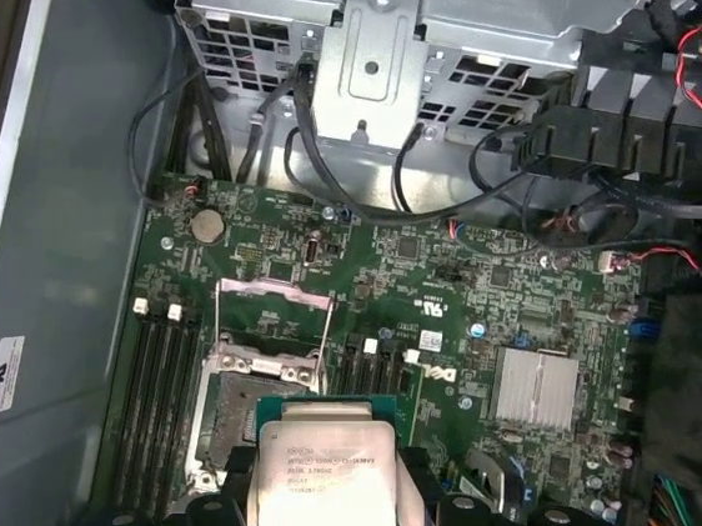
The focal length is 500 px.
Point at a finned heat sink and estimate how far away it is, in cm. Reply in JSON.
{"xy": [536, 385], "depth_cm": 28.6}
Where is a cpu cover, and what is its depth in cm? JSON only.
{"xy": [277, 290], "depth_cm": 30.2}
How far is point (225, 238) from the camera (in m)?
0.30
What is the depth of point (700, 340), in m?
0.24
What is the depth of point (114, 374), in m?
0.30
